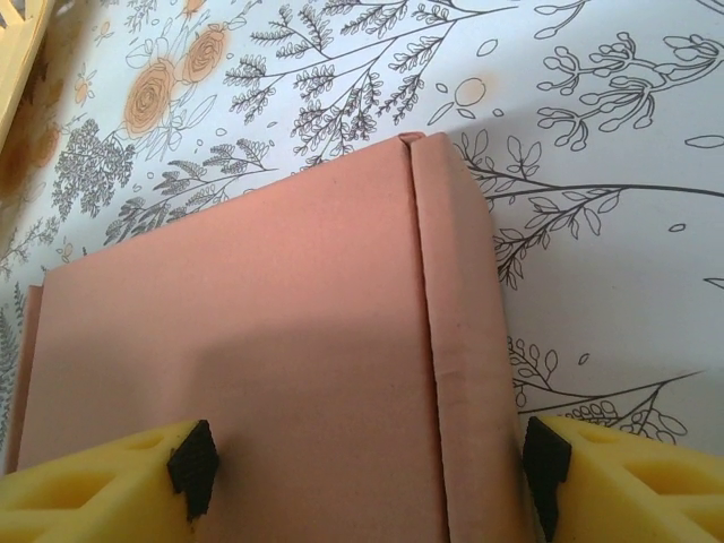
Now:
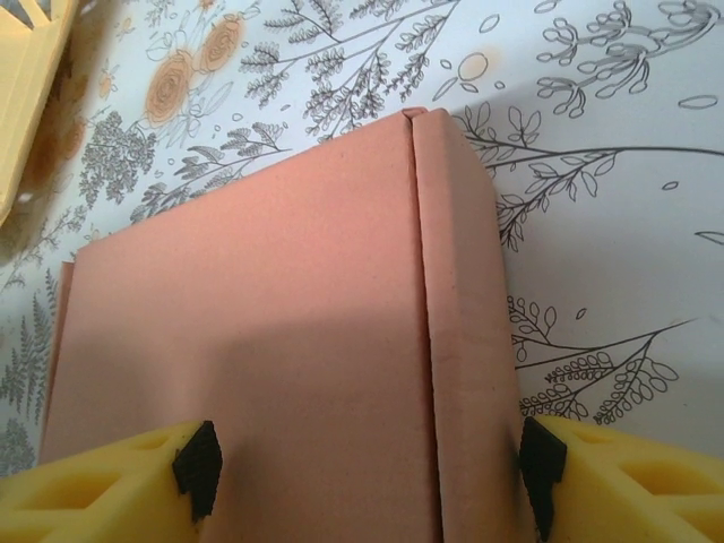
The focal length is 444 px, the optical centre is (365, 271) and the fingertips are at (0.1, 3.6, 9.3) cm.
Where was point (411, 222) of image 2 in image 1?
[412, 255]
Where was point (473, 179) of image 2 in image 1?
[474, 209]
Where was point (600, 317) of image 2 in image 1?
[603, 363]
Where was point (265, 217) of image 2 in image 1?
[253, 244]
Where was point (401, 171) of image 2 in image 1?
[399, 199]
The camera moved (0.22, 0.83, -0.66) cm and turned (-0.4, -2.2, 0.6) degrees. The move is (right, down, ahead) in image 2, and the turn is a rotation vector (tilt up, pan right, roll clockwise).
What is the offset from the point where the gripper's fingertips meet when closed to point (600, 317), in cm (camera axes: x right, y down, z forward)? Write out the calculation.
In image 1: (603, 363)
Lens distortion: small
Without the rotation = (603, 363) rotated by (0.4, 2.2, -0.6) degrees = (626, 359)
Shift in y = 359 - 317 = 42 px
Pixels from centre = 359 - 271 = 88 px
Depth = (focal length * move down - pixels from centre * move ahead) / shift = (444 * 0.83 - 88 * (-0.66)) / 42 = (368.52 - (-58.08)) / 42 = 426.6 / 42 = 10.2 cm
Right of the camera = (x - centre x) * depth / focal length = (600 - 365) * 10.2 / 444 = 5.4 cm
Down from the camera = (y - centre y) * depth / focal length = (317 - 271) * 10.2 / 444 = 1.1 cm
From the fingertips = (right, down, depth) - fingertips = (5.4, 1.1, 10.2) - (0.1, 3.6, 9.3) = (5.3, -2.5, 0.9) cm
Between the fingers? no
